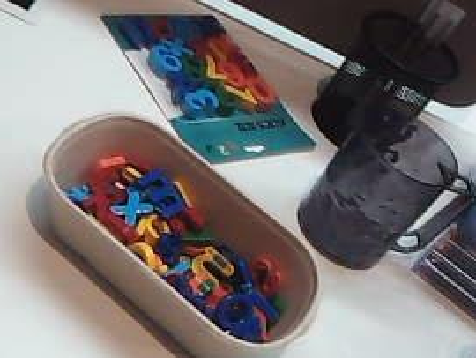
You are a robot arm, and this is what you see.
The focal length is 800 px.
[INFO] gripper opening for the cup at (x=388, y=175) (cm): 11.8
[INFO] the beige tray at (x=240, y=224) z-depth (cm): 53.3
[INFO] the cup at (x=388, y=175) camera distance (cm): 54.2
